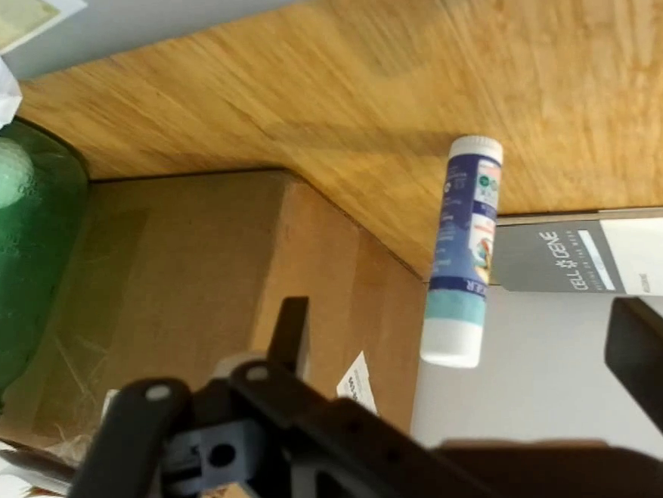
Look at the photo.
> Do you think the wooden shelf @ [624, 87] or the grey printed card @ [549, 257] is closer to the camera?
The wooden shelf.
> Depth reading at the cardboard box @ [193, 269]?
29.0cm.
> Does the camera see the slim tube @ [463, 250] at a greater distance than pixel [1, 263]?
Nope.
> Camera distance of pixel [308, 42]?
18.8cm.
